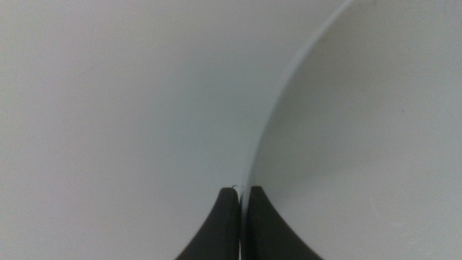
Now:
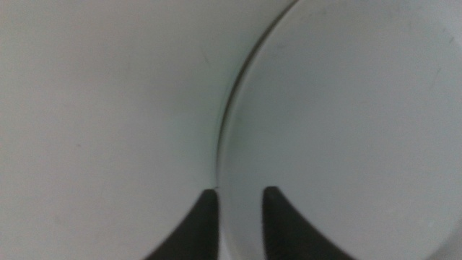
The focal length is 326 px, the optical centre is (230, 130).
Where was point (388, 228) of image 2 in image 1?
out of view
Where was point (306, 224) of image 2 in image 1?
on the gripper
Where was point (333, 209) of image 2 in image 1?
out of view
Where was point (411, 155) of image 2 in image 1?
out of view
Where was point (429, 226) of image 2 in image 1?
out of view
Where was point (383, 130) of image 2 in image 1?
out of view
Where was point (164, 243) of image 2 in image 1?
on the gripper
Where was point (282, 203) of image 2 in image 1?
on the gripper
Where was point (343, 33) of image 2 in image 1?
out of view
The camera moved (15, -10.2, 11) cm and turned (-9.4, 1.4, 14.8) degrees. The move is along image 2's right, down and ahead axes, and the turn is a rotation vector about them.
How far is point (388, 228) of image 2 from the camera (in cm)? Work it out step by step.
In image 1: out of view, so can't triangulate
Depth by eye ≈ 19.8 cm
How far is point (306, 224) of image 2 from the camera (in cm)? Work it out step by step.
In image 1: it moves with the camera, so can't triangulate
Depth by eye ≈ 8.9 cm
